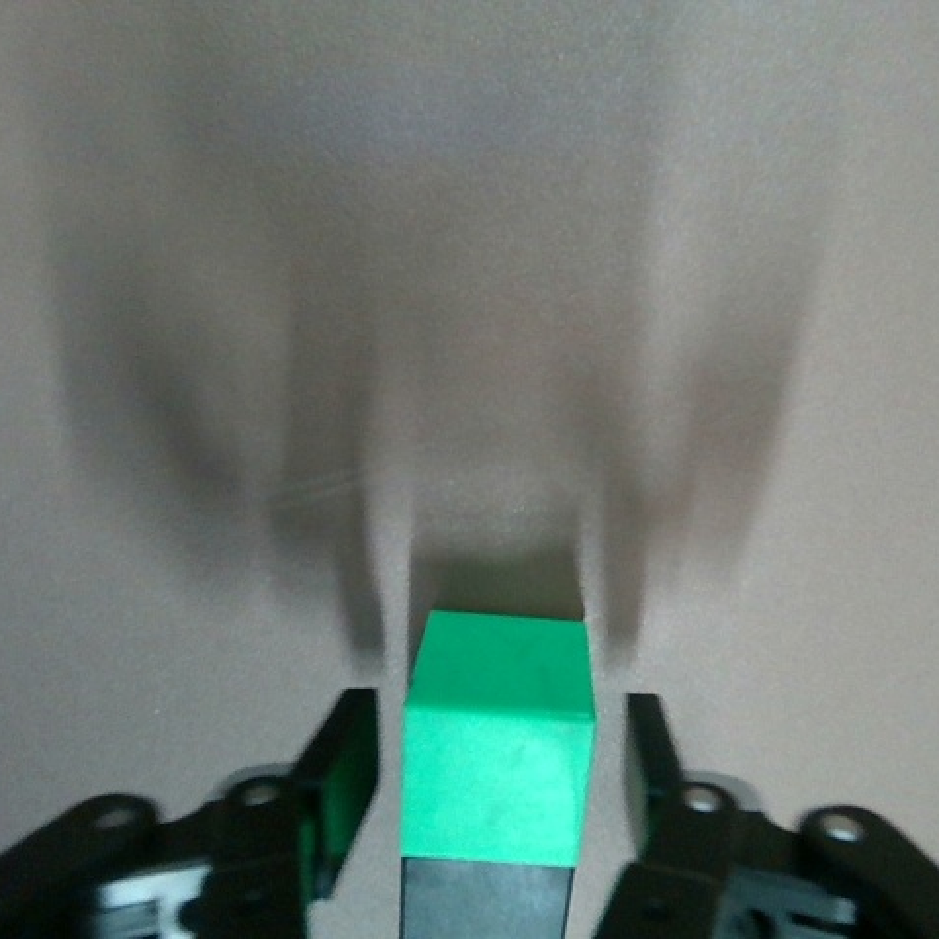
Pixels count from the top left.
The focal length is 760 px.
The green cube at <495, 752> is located 1.4 in from the end effector's fingertips.
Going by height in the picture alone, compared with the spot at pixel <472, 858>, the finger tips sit higher.
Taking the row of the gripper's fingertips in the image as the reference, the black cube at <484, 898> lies below it.
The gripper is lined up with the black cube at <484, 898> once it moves 0.1 in to the left and 0.7 in down.
